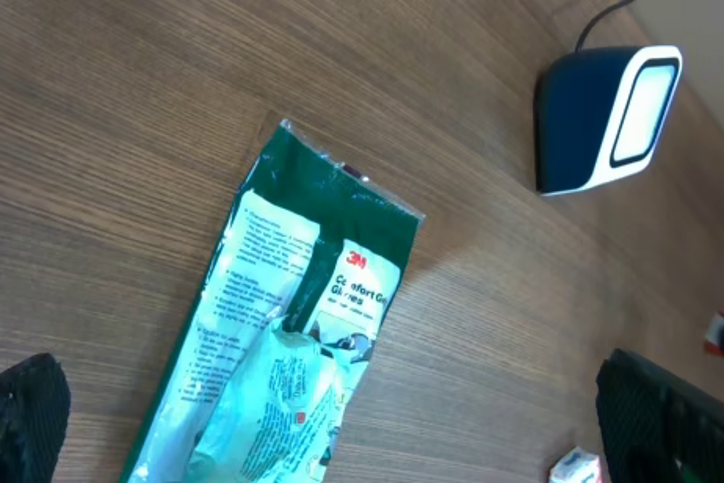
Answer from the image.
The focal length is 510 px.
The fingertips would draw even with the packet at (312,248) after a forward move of 18.9 cm.
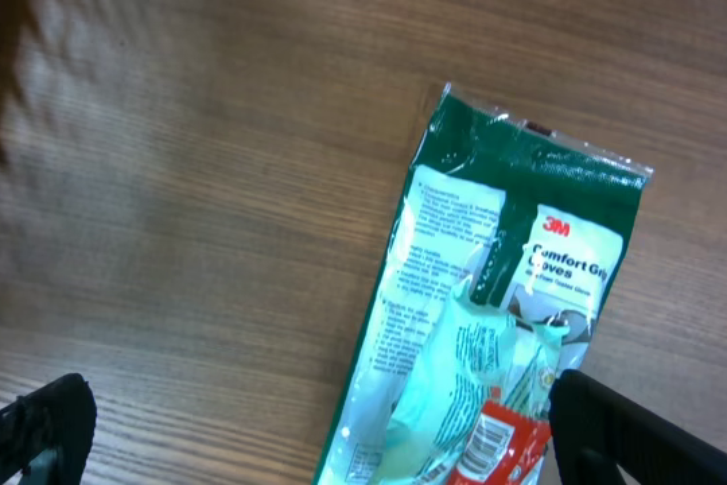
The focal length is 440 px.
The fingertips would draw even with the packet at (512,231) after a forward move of 14.9 cm.
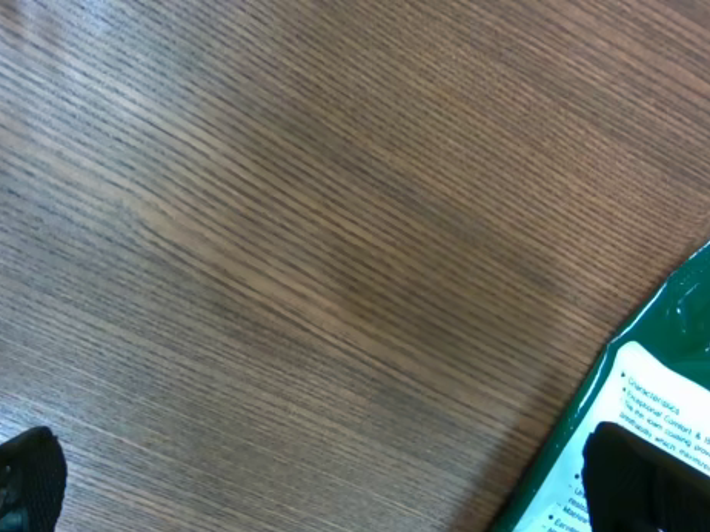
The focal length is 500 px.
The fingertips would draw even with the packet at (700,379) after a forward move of 6.6 cm.
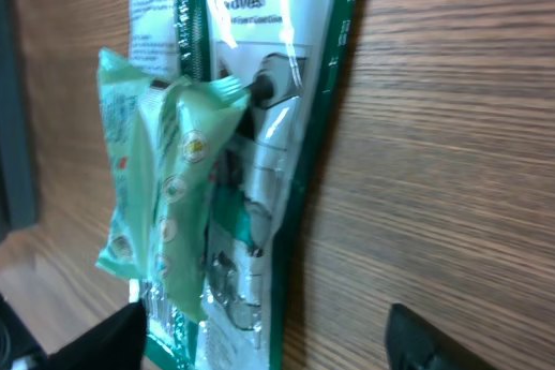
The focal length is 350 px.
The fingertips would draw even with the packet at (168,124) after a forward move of 6.5 cm.
